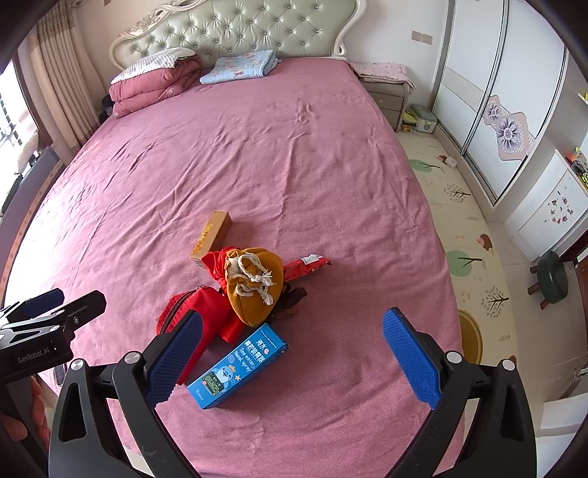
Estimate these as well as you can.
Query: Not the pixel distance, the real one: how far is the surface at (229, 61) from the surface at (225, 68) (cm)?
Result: 14.7
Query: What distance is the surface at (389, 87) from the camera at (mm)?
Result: 1236
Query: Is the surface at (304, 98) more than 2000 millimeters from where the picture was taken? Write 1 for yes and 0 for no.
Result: 0
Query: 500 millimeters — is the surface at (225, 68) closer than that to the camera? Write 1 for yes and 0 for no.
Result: 0
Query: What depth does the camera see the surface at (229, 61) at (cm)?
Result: 118.0
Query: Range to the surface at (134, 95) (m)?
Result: 1.007
